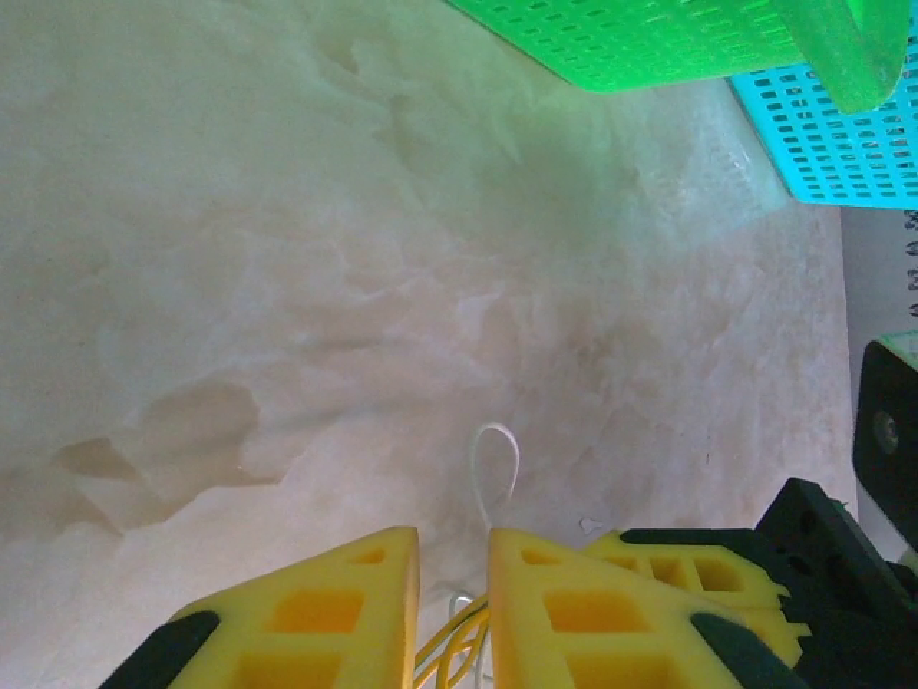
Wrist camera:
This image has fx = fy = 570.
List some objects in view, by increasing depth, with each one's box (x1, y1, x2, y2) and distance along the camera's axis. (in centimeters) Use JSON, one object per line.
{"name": "green plastic basket", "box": [449, 0, 909, 112], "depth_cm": 14.0}
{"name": "blue plastic basket", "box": [732, 0, 918, 208], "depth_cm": 35.0}

